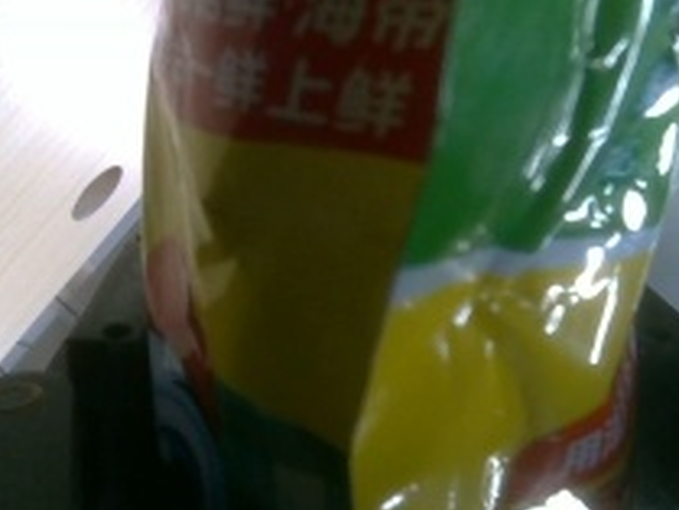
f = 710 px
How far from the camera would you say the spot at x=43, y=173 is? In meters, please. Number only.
0.429
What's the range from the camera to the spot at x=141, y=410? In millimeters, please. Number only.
74
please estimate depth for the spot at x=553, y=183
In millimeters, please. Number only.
58
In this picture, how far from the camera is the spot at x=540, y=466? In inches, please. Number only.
2.6
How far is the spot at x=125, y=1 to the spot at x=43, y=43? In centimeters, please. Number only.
6.0
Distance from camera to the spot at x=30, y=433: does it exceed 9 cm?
No.
